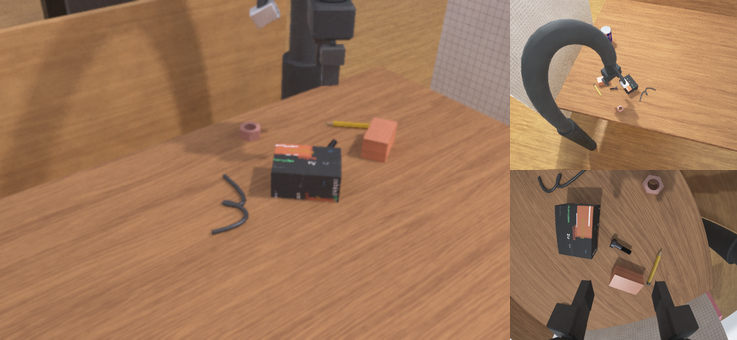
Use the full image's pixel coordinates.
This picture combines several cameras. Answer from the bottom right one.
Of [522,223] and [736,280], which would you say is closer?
[522,223]

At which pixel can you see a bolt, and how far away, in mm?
(619, 247), 213 mm

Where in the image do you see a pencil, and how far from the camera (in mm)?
(654, 268), 241 mm

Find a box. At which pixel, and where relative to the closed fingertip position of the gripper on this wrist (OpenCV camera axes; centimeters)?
[577, 229], offset (-7.5, -7.7, 5.9)

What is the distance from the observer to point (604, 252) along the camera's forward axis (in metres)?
0.237

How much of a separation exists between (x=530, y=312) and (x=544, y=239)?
706 mm

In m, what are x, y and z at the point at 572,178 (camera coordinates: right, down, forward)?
(-0.095, -0.144, 0.155)

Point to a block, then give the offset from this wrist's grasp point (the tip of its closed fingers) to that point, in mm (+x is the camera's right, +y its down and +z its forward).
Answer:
[626,280], offset (7, 19, 120)

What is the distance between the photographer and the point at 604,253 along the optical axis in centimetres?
23.9

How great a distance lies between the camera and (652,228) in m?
0.205

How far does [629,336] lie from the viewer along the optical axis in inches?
20.76

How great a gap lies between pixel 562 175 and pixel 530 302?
656 mm

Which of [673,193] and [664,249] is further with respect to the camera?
[664,249]

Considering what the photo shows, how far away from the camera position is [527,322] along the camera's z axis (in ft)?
1.555

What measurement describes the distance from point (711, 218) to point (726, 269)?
4.212 ft

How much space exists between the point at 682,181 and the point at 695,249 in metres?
0.157

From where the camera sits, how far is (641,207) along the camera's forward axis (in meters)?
0.187

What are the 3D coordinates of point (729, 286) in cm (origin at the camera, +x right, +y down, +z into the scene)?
(208.3, 61.8, 136.9)

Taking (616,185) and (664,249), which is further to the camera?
(664,249)

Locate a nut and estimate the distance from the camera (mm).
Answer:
[656,181], 151 mm

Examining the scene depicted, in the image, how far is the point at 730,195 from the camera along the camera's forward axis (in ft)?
0.876

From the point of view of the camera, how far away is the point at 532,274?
0.295 m
